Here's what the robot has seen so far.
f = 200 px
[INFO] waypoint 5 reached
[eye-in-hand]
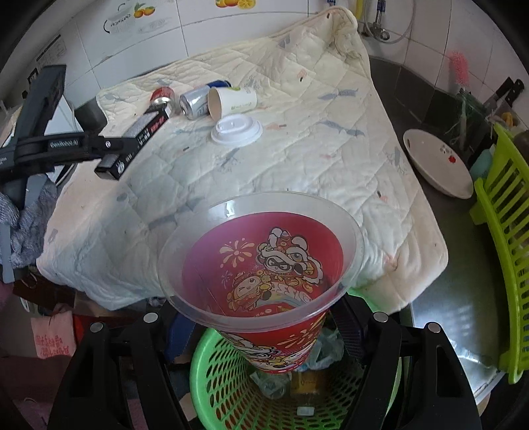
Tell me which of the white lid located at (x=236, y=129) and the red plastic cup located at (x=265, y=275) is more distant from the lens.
the white lid
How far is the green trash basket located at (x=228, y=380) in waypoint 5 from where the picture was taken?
26.0 centimeters
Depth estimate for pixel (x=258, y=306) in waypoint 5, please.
12.8 centimeters
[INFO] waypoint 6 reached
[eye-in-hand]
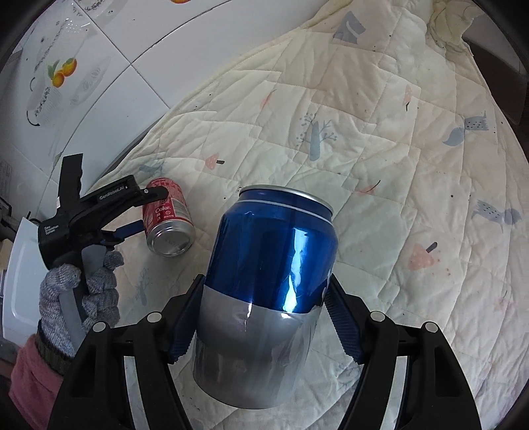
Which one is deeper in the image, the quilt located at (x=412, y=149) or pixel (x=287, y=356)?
the quilt located at (x=412, y=149)
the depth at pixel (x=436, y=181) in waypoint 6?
15.5 centimeters
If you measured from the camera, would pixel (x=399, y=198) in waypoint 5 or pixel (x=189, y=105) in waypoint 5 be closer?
pixel (x=399, y=198) in waypoint 5
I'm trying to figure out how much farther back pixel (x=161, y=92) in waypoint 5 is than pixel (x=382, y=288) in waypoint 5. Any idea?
15.2 centimeters
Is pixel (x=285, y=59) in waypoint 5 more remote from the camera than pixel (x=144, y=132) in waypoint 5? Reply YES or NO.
YES
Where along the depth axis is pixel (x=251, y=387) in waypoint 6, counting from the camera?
7.4 centimeters
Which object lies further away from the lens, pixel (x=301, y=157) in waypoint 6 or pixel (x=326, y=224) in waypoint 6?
pixel (x=301, y=157) in waypoint 6
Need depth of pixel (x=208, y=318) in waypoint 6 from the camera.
8.9 centimeters
